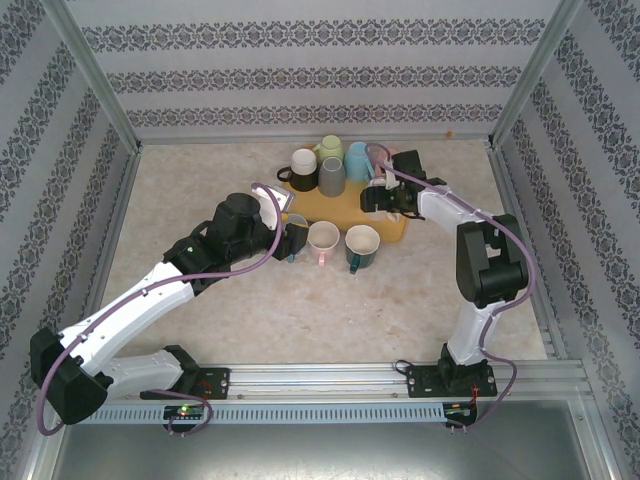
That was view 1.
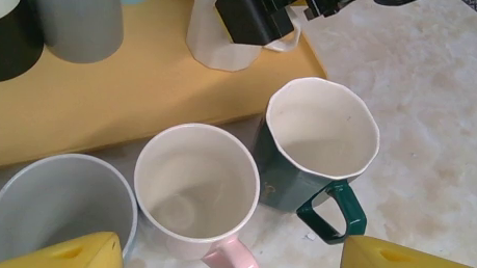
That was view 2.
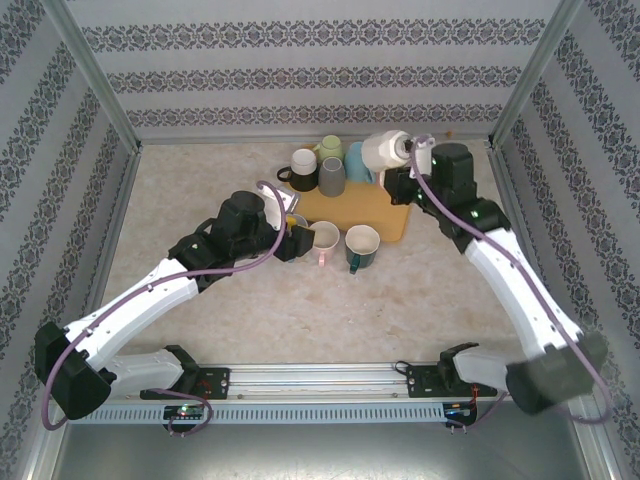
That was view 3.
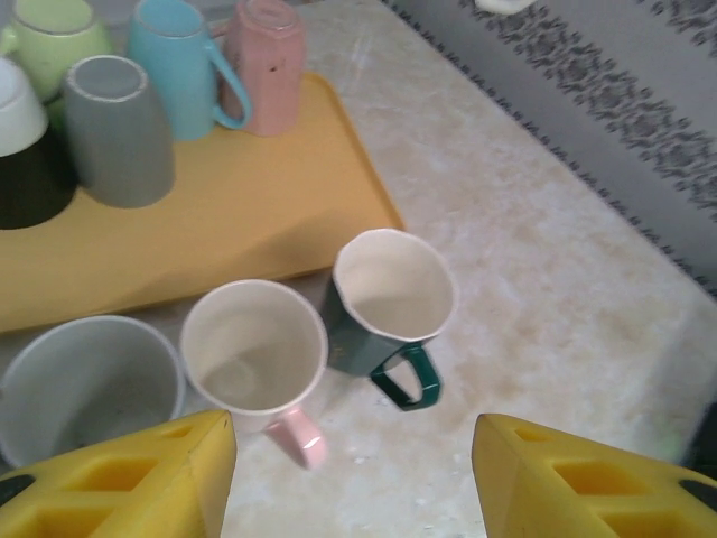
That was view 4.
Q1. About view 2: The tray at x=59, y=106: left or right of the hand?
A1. Left

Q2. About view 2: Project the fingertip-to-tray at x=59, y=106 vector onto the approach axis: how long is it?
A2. 272 millimetres

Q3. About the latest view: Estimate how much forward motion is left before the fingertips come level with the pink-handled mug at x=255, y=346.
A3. 189 millimetres

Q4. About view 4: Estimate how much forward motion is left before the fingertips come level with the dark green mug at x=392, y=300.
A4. 230 millimetres

